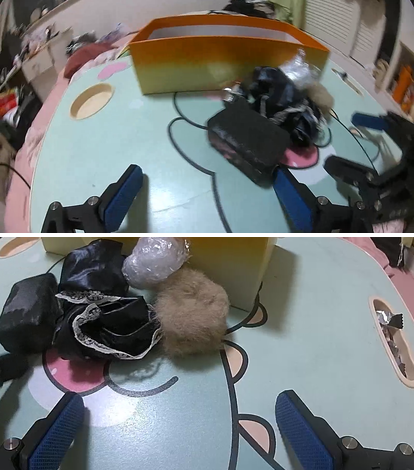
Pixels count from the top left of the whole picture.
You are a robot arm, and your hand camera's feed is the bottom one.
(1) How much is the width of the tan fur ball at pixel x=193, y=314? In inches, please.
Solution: 1.7 inches
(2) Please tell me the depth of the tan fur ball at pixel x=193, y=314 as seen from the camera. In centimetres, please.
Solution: 12.5 centimetres
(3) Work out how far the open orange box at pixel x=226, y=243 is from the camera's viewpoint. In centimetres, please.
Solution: 13.3 centimetres
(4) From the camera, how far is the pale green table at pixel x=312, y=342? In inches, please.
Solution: 5.7 inches
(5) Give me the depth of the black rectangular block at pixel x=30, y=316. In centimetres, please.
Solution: 12.1 centimetres
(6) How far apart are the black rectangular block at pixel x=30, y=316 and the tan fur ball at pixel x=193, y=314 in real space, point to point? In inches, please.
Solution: 3.8 inches
